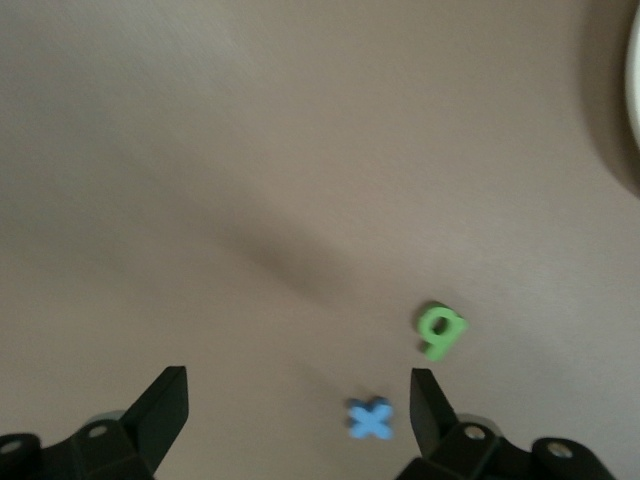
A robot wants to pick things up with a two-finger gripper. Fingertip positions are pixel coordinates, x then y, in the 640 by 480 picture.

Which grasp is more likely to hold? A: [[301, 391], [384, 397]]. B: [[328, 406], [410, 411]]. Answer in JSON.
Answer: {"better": "B", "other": "slips"}

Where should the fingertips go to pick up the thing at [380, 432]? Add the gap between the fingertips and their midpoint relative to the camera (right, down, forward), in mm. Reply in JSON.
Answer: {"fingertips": [[331, 417], [405, 415]], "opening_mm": 47, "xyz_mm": [29, 109, 244]}

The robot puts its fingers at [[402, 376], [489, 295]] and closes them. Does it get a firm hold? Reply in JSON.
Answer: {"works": true}

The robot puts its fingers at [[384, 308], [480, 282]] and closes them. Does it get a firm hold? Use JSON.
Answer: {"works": false, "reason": "slips"}

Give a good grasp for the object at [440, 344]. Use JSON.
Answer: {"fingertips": [[403, 308], [463, 348]]}

